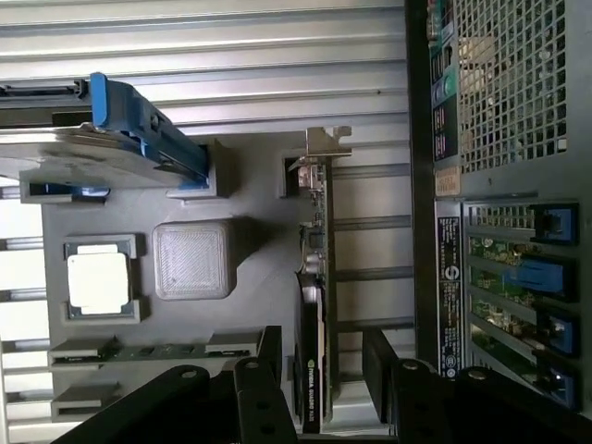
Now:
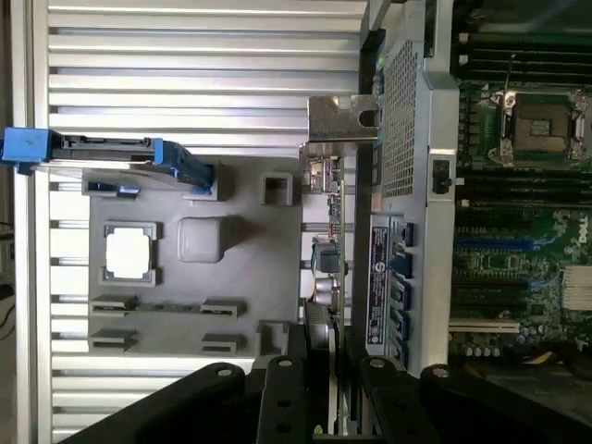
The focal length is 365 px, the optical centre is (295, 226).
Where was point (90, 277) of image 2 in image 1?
[50, 317]
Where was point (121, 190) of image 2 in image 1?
[84, 192]
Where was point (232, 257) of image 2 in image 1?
[245, 273]
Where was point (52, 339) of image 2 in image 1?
[7, 402]
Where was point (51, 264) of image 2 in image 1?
[0, 300]
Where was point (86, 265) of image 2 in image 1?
[45, 298]
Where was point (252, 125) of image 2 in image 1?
[257, 89]
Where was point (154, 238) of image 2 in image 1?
[133, 255]
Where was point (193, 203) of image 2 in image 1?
[185, 203]
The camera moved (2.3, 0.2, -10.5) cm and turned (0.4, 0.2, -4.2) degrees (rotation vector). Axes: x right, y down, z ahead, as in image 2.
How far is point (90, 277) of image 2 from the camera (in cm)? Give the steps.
In image 1: (50, 317)
Lens distortion: small
Without the rotation = (50, 317) rotated by (-0.4, -0.2, 4.2) degrees = (42, 302)
Shift in x = 42 - 90 = -48 px
Pixels from centre = 42 - 295 = -253 px
Depth = (focal length · move right - pixels from centre · move ahead) / shift = (365 · 2.3 - (-253) · (-10.5)) / (-48) = (839.5 - 2656.5) / (-48) = -1817 / (-48) = 37.9 cm
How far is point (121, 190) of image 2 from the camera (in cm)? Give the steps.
In image 1: (84, 192)
Lens distortion: small
Without the rotation = (84, 192) rotated by (-0.4, -0.2, 4.2) degrees = (85, 179)
Shift in x = 85 - 121 = -36 px
Pixels from centre = 85 - 295 = -210 px
Depth = (focal length · move right - pixels from centre · move ahead) / shift = (365 · 2.3 - (-210) · (-10.5)) / (-36) = (839.5 - 2205) / (-36) = -1365.5 / (-36) = 37.9 cm
